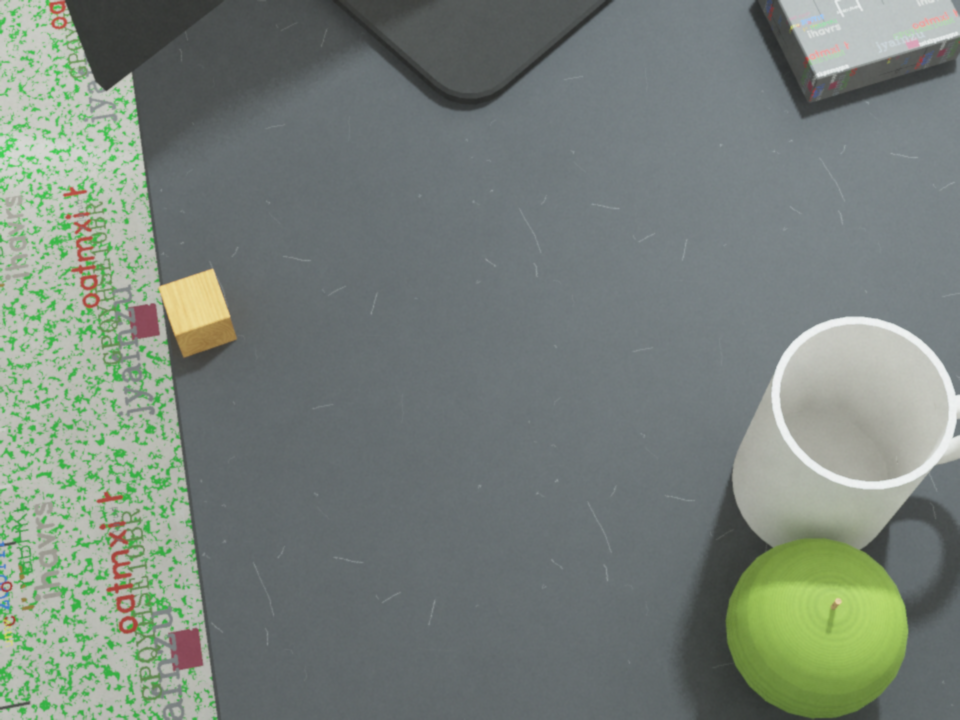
As far as I can tell, the block at <197, 313> is 79.9 centimeters from the camera.
As far as I can tell, the surface at <279, 667> is 76.0 centimeters from the camera.
As far as I can tell, the surface at <357, 448> is 80.3 centimeters from the camera.
As far as I can tell, the surface at <512, 687> is 75.8 centimeters from the camera.
As far as I can tell, the surface at <153, 315> is 160.9 centimeters from the camera.
As far as I can tell, the surface at <215, 262> is 84.1 centimeters from the camera.
